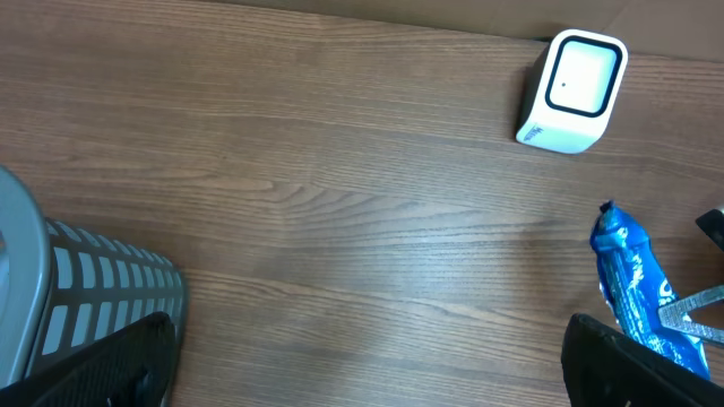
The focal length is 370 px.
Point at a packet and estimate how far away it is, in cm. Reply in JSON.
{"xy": [639, 287], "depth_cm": 30.8}
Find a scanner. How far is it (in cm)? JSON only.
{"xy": [574, 91], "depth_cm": 42.3}
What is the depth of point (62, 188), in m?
0.472
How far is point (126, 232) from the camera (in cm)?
46.1
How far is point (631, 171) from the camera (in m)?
0.478
